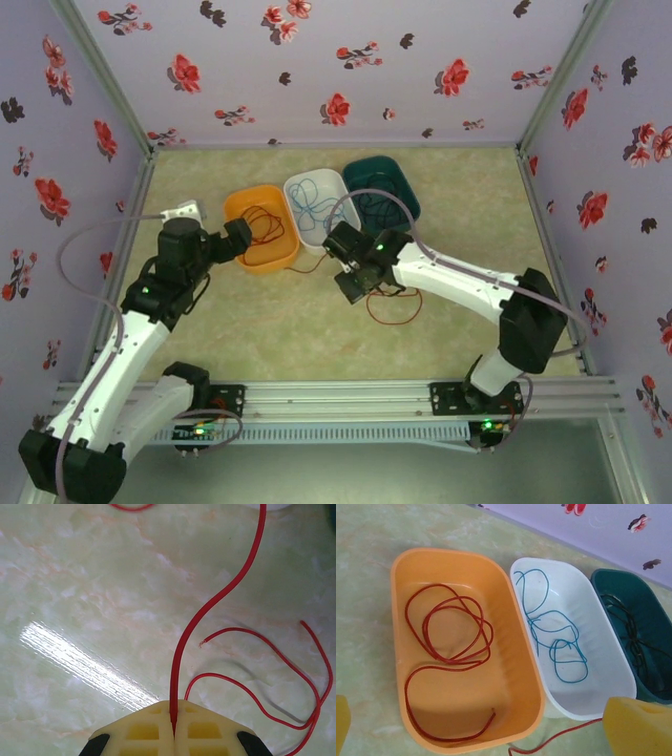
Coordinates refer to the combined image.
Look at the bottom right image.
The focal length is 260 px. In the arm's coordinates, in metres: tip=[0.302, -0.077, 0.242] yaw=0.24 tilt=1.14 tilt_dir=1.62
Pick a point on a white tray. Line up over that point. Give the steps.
White tray: pixel (525, 574)
Going straight down, the gripper lands at: (393, 749)
Offset right in the image ≈ 0.161 m
Offset up in the image ≈ 0.265 m
Image right, in the arm's axes = (cos(yaw), sin(yaw)) = (cos(0.24), sin(0.24)) = (0.971, 0.238)
Image up, in the arm's axes = (-sin(yaw), cos(yaw)) = (-0.238, 0.971)
Move = offset right * image right + offset up * image up = 0.161 * (0.971, 0.238) + 0.265 * (-0.238, 0.971) = (0.093, 0.296) m
Target = tip + move = (0.302, -0.077) + (0.093, 0.296) = (0.395, 0.219) m
Distance to move = sqrt(0.093^2 + 0.296^2) = 0.310 m
Lined up to begin with (within 0.02 m)? 0.310 >= 0.02, so no
